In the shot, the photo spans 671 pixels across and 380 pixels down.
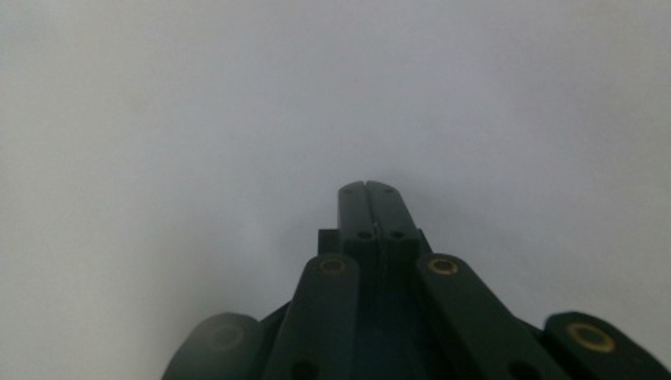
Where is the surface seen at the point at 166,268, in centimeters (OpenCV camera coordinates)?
(-6.3, 3.0, 12.9)

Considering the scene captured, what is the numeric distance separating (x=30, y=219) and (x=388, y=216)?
0.165m

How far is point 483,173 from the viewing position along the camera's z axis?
4.20 inches

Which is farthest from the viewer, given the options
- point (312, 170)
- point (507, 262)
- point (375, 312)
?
point (312, 170)

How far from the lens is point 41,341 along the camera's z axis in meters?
0.137

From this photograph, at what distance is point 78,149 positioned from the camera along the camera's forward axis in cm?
15.5

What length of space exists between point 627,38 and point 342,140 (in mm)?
93

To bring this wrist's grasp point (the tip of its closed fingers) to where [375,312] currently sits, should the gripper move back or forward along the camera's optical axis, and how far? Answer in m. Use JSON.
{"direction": "back", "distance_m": 0.038}

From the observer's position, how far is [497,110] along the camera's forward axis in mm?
110

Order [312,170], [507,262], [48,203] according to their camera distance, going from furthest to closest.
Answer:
[48,203]
[312,170]
[507,262]

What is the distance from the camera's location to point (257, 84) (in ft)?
0.448

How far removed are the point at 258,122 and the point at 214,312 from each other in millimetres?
71

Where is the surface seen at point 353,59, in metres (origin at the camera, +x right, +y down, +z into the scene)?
(0.007, -0.048, 0.128)

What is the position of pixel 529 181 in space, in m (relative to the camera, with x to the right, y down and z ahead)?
(0.058, -0.002, 0.103)

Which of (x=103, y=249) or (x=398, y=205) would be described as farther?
(x=103, y=249)

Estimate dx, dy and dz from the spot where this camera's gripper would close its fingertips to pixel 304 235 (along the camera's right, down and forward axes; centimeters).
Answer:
(-1.9, 0.9, 0.5)

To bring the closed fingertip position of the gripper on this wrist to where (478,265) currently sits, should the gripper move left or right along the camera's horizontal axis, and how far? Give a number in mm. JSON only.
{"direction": "right", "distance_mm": 34}

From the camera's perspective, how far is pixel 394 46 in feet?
0.409

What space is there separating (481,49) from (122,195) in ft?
0.488

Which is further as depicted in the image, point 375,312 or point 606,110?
point 606,110

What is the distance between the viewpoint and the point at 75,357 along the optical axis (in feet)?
0.430

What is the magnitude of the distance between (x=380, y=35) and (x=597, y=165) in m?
0.082

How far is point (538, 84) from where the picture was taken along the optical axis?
0.108 metres

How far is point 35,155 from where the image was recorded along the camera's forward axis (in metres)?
0.161

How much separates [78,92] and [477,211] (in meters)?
0.184

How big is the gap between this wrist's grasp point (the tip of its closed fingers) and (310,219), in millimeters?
18

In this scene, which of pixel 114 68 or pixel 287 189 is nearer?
pixel 287 189
